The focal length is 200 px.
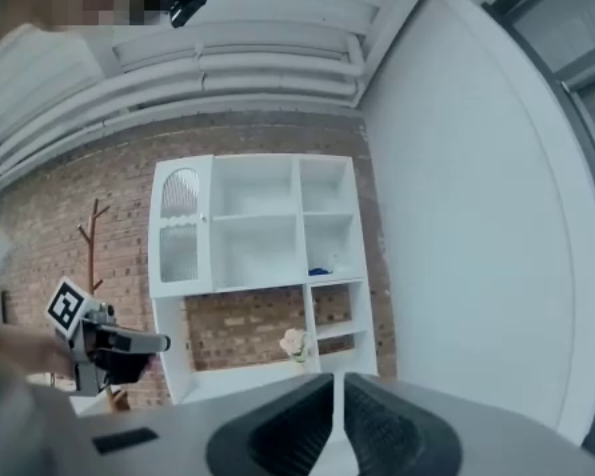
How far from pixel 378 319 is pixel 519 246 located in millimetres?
954

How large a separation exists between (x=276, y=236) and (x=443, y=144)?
38.01 inches

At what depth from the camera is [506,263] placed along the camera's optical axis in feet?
1.515

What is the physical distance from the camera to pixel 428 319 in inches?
32.90

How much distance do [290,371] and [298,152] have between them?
1.391 metres

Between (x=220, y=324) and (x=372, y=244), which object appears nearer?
(x=220, y=324)

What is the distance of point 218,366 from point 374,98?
2.114m

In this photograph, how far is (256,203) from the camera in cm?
120.9

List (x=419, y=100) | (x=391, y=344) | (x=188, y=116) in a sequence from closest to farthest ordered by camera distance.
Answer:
(x=419, y=100) < (x=391, y=344) < (x=188, y=116)

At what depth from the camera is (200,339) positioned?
42.06 inches

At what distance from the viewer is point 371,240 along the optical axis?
130.8 cm

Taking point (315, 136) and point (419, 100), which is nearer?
point (419, 100)

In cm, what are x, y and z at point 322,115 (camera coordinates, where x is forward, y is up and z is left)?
(153.6, 98.4, -16.5)

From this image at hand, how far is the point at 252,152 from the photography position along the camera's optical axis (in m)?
1.380

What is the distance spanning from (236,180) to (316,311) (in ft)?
2.985

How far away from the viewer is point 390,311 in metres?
1.204

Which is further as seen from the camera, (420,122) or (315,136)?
(315,136)

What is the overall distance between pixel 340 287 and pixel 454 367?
77.1cm

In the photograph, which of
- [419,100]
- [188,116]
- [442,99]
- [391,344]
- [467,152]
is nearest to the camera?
[467,152]

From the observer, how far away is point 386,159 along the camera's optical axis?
49.55 inches

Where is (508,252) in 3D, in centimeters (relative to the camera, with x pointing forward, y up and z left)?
(45.5, -1.5, -69.5)

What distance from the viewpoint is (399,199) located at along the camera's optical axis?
44.30 inches

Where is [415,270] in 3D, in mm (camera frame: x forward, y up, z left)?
(971, -160, -640)
